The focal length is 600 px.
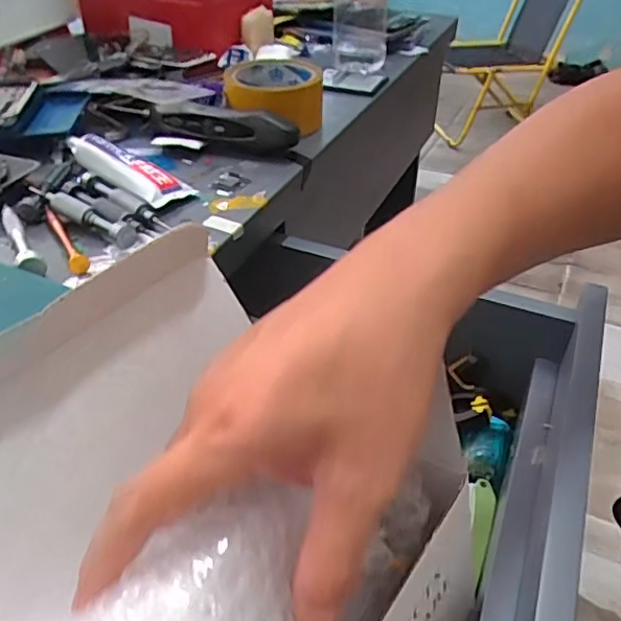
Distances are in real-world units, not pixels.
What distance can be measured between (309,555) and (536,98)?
2.739 m

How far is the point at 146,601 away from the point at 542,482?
10.73 inches

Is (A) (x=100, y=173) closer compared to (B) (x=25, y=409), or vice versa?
(B) (x=25, y=409)

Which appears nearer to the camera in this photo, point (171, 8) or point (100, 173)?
point (100, 173)

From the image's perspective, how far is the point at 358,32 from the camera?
792 mm

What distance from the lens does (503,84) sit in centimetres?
245.2

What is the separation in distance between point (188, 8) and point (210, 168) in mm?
310

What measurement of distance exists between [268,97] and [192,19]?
9.60 inches

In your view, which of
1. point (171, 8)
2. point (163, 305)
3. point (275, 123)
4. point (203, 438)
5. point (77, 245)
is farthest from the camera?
point (171, 8)

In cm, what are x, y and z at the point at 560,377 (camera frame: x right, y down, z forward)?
(18.2, 4.9, 43.5)

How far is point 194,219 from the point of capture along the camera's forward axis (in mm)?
466

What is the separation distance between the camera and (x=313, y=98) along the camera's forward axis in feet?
1.934

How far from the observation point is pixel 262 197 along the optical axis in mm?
484

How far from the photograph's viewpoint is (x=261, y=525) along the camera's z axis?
0.751ft

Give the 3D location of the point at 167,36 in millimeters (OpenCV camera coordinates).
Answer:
(-177, -339, 738)

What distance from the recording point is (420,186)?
6.897 ft

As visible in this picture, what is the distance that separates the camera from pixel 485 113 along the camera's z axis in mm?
2305

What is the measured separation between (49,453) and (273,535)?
0.333 feet

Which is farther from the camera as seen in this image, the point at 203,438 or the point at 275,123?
the point at 275,123

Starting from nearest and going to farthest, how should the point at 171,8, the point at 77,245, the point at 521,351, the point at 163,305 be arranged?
the point at 163,305, the point at 77,245, the point at 521,351, the point at 171,8

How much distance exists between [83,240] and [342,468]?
30.5cm

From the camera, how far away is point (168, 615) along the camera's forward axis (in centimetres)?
20.3

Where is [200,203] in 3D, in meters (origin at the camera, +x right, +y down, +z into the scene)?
(-0.088, -0.086, 0.479)
